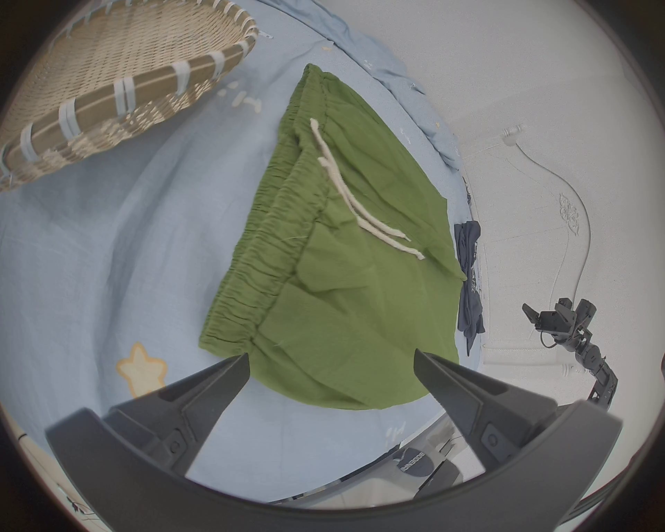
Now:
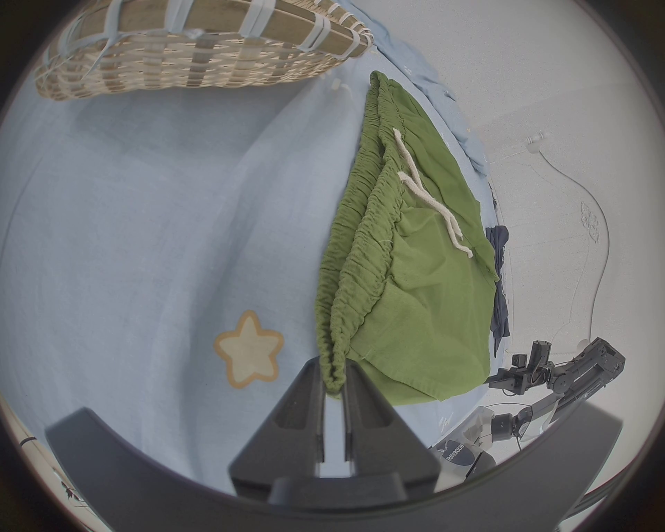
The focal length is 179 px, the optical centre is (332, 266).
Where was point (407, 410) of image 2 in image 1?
[326, 430]
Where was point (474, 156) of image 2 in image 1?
[444, 150]
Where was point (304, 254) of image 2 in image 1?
[178, 292]
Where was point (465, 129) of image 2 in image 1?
[434, 123]
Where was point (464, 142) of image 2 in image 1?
[433, 136]
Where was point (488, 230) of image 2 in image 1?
[458, 226]
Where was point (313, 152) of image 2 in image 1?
[195, 183]
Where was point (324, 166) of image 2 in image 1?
[205, 195]
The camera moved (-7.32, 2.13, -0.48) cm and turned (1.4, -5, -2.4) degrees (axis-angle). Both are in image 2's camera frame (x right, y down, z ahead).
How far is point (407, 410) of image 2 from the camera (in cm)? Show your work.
Match in image 1: (326, 430)
Lens distortion: too large to triangulate
Depth ≈ 13.6 cm
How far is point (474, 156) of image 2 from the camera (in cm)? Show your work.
Match in image 1: (444, 150)
Lens distortion: too large to triangulate
Depth ≈ 58.7 cm
